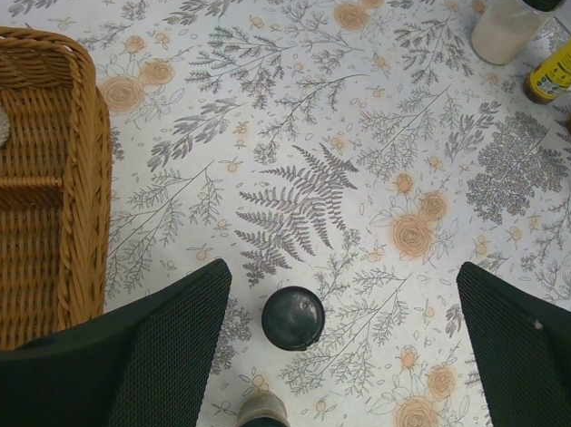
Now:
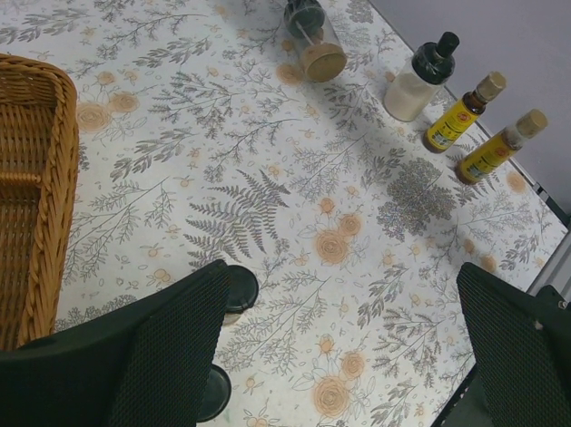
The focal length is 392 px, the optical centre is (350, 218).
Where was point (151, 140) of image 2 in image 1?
[190, 117]
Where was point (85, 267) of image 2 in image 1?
[129, 277]
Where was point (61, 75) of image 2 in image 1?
[75, 48]
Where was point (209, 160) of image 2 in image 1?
[259, 137]
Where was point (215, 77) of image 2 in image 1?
[260, 29]
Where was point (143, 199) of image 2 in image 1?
[187, 191]
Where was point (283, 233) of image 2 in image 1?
[352, 222]
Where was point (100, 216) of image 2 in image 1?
[140, 214]
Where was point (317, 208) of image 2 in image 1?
[392, 188]
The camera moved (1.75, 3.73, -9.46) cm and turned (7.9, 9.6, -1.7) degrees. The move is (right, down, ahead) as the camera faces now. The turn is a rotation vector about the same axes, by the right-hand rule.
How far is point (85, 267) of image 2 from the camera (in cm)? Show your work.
Match in image 1: (129, 277)
Lens distortion: small
Corrected for the turn = (129, 277) rotated by (-7.9, -9.6, 1.7) degrees = (20, 336)
Parallax in y = 336 - 267 = 69 px
Pixels from centre = 336 - 218 = 118 px
Depth = (focal length * move down - pixels from centre * move ahead) / parallax = (392 * 3.73 - 118 * (-9.46)) / 69 = (1462.16 - (-1116.28)) / 69 = 2578.44 / 69 = 37.4 cm
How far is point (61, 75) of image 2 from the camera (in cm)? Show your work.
Match in image 1: (75, 48)
Lens distortion: small
Corrected for the turn = (75, 48) rotated by (-7.9, -9.6, 1.7) degrees = (-12, 80)
Parallax in x = -12 - 61 = -73 px
Pixels from centre = -12 - 350 = -362 px
Depth = (focal length * move right - pixels from centre * move ahead) / parallax = (392 * 1.75 - (-362) * (-9.46)) / (-73) = (686 - 3424.52) / (-73) = -2738.52 / (-73) = 37.5 cm
